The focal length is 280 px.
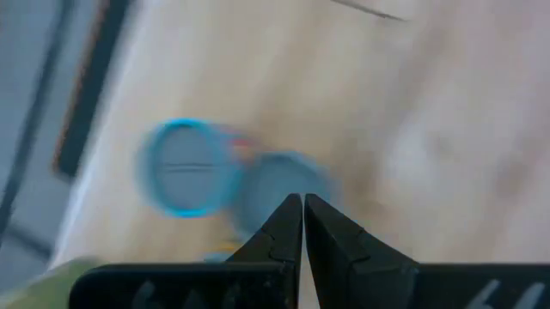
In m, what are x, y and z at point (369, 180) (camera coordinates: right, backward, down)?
(0.083, -0.250, 0.021)

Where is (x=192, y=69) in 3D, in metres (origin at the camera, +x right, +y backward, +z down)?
(-0.070, -0.229, -0.072)

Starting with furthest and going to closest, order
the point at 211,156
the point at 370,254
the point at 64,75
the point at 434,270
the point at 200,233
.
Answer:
the point at 64,75
the point at 200,233
the point at 211,156
the point at 370,254
the point at 434,270

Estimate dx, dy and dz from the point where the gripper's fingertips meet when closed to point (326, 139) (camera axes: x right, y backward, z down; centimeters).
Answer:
(2.8, -10.4, -3.3)

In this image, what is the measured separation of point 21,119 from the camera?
1.29 metres

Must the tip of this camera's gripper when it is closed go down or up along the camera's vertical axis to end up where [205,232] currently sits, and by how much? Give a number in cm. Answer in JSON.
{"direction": "down", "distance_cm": 4.4}

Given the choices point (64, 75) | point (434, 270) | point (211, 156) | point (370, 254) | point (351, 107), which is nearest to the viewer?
point (434, 270)

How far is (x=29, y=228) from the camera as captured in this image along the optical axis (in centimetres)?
131.1

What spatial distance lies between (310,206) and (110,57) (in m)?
1.40

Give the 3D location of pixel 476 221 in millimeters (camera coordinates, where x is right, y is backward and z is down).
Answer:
(170, -236, 56)

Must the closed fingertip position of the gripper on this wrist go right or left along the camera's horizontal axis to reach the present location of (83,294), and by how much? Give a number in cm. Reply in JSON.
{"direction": "left", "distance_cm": 3.5}

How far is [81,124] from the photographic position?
4.050 ft

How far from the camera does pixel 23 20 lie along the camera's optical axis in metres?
1.26

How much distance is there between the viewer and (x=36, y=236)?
1.31 meters

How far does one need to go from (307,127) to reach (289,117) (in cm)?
1.6

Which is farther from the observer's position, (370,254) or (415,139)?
(415,139)

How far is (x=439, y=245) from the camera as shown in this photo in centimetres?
24.2

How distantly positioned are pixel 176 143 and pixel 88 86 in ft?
4.38

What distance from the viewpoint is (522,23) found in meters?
0.23

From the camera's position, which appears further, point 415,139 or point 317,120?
point 415,139

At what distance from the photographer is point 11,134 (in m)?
1.31

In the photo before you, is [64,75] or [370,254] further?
[64,75]

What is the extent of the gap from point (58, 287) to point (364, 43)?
29.5 cm

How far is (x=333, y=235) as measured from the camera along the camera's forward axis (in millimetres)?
70

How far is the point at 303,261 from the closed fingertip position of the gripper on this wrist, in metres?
0.17

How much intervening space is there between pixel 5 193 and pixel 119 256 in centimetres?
159.2

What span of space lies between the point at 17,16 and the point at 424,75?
1.77 metres
